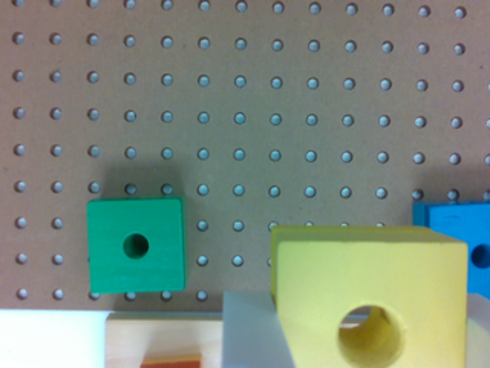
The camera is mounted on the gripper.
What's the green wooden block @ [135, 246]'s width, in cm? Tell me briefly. Probably around 6.0 cm.
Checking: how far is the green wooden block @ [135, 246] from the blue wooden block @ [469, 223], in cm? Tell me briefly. Somewhere around 22.2 cm.
